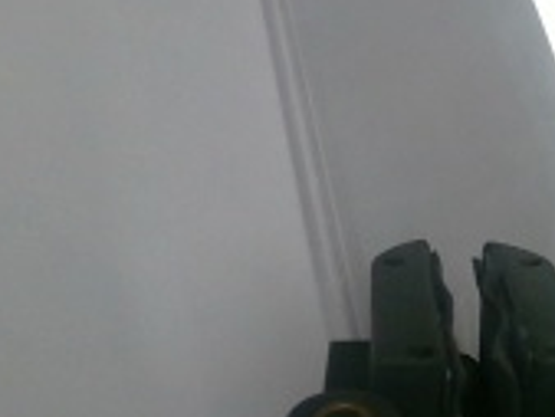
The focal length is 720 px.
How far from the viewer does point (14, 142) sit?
0.141 meters

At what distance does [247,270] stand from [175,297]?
13mm

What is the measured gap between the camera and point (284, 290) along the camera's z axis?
0.381 feet

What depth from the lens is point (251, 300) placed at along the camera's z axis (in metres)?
0.126

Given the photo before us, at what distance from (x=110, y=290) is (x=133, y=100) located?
36mm

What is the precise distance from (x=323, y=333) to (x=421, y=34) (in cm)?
6.7

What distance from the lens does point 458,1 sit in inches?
5.56

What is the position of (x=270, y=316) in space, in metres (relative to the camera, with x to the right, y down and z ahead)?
(-0.001, 0.018, 0.120)

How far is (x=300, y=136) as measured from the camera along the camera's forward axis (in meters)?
0.135

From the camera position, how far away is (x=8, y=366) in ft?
0.419

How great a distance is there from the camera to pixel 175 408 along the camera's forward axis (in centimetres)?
12.2

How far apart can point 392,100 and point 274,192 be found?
0.027 meters

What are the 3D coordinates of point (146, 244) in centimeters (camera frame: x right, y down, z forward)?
(-2.2, 0.7, 13.1)

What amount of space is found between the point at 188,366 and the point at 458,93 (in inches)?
2.58

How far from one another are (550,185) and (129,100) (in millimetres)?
78

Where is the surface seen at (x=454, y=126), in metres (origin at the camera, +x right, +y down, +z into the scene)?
(0.030, -0.014, 0.118)

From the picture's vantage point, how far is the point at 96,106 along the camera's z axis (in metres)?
0.141

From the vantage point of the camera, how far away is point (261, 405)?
0.353 feet
